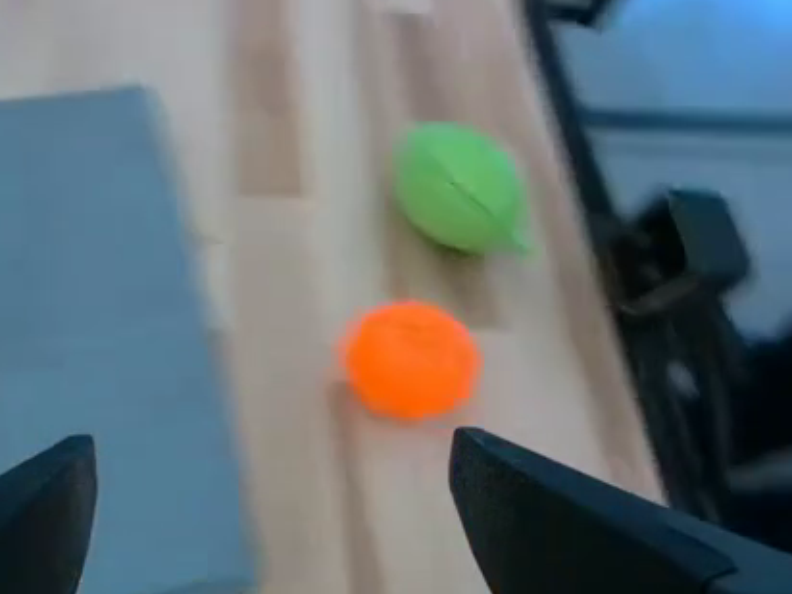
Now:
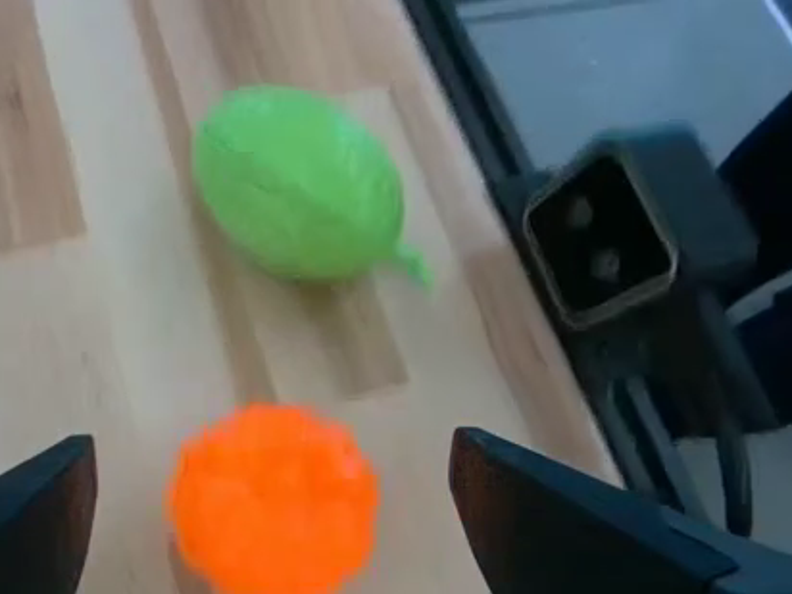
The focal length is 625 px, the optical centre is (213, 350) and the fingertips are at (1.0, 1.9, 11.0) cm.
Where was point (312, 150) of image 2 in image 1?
[477, 168]
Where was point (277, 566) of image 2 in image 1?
[412, 382]
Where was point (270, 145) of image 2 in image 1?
[454, 158]
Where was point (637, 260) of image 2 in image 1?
[671, 267]
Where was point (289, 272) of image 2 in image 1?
[446, 240]
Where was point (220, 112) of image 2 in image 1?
[420, 133]
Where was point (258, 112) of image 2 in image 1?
[445, 136]
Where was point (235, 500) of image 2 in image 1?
[394, 343]
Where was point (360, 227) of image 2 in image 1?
[496, 215]
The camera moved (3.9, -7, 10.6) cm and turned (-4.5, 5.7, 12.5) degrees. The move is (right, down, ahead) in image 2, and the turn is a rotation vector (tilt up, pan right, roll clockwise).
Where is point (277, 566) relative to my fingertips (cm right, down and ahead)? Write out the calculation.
Same point in image 1: (412, 382)
Lens distortion: small
Corrected for the turn = (412, 382) rotated by (4.5, -5.7, -12.5) degrees = (343, 297)
Parallax in y = 297 − 566 = -269 px
Pixels from centre = 297 − 350 = -53 px
Depth = (focal length × move down − pixels from centre × move ahead) ÷ parallax = (625 × (-7) − (-53) × 10.6) ÷ (-269) = (-4375 − (-561.8)) ÷ (-269) = -3813.2 ÷ (-269) = 14.2 cm
Right of the camera = (x − centre x) × depth ÷ focal length = (277 − 213) × 14.2 ÷ 625 = 1.5 cm
Down from the camera = (y − centre y) × depth ÷ focal length = (566 − 350) × 14.2 ÷ 625 = 4.9 cm
From the fingertips = (right, down, depth) − fingertips = (1.5, 4.9, 14.2) − (1.0, 1.9, 11.0) = (0.5, 3.0, 3.2) cm
Would the fingertips close on that exact spot? no
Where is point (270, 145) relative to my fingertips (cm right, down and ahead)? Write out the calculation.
Same point in image 1: (454, 158)
Lens distortion: small
Corrected for the turn = (454, 158) rotated by (4.5, -5.7, -12.5) degrees = (340, 68)
Parallax in y = 68 − 145 = -77 px
Pixels from centre = 68 − 350 = -282 px
Depth = (focal length × move down − pixels from centre × move ahead) ÷ parallax = (625 × (-7) − (-282) × 10.6) ÷ (-77) = (-4375 − (-2989.2)) ÷ (-77) = -1385.8 ÷ (-77) = 18.0 cm
Right of the camera = (x − centre x) × depth ÷ focal length = (270 − 213) × 18.0 ÷ 625 = 1.6 cm
Down from the camera = (y − centre y) × depth ÷ focal length = (145 − 350) × 18.0 ÷ 625 = -5.9 cm
From the fingertips = (right, down, depth) − fingertips = (1.6, -5.9, 18.0) − (1.0, 1.9, 11.0) = (0.6, -7.8, 7.0) cm
Would the fingertips close on that exact spot? no
